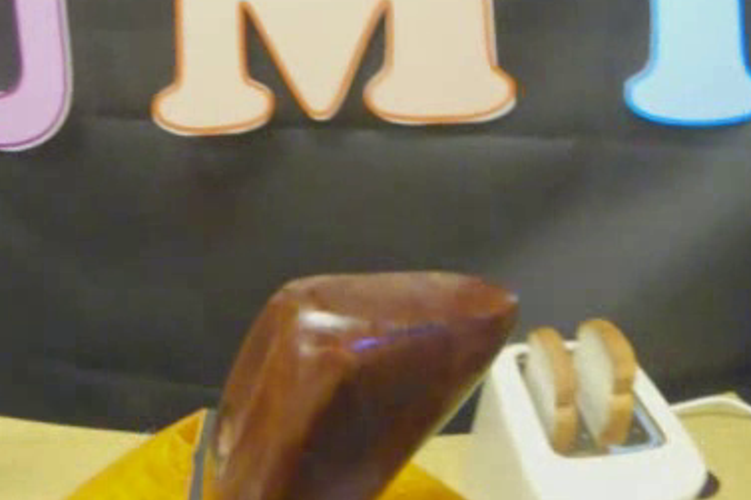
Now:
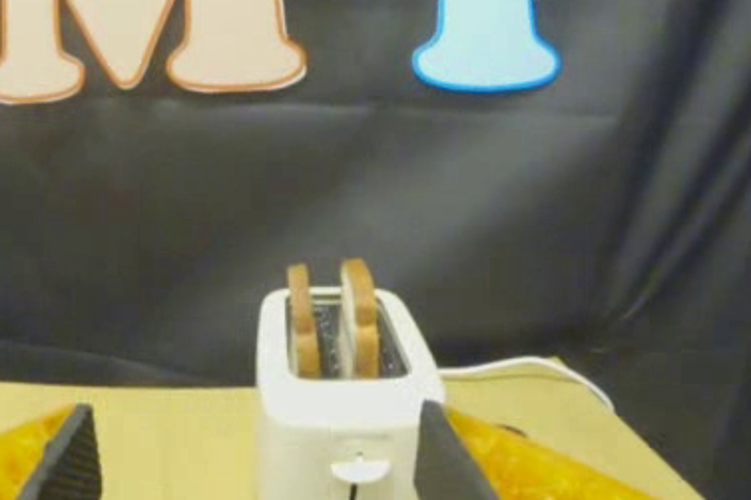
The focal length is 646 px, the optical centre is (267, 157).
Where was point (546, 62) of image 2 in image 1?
out of view
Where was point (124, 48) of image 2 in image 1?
[319, 74]
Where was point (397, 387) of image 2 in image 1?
[657, 459]
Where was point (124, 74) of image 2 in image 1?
[318, 103]
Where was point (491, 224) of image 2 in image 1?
[690, 264]
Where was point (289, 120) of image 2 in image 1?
[491, 154]
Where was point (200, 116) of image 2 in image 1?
[397, 149]
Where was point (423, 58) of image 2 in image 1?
[635, 89]
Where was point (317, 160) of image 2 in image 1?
[526, 197]
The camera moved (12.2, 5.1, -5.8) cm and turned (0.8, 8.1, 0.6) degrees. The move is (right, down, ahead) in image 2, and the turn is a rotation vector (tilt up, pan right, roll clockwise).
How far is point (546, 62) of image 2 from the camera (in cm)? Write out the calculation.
In image 1: out of view, so can't triangulate
Estimated depth ≈ 69.6 cm
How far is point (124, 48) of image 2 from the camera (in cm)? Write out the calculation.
In image 1: (319, 74)
Lens distortion: too large to triangulate
Estimated depth ≈ 70.1 cm
